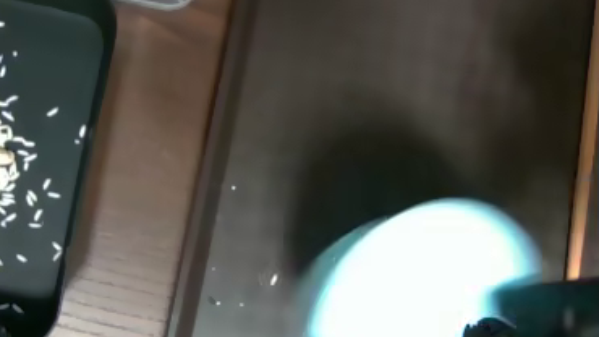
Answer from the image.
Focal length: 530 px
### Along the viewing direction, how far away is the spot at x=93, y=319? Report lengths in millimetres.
~278 millimetres

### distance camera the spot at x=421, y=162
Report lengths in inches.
~13.0 inches

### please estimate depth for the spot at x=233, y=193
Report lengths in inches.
~11.8 inches

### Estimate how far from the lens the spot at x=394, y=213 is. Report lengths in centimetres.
~32.6 centimetres

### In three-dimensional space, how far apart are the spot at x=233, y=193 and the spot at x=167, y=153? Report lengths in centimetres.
~4.4 centimetres

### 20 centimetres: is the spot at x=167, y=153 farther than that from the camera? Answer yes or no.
yes

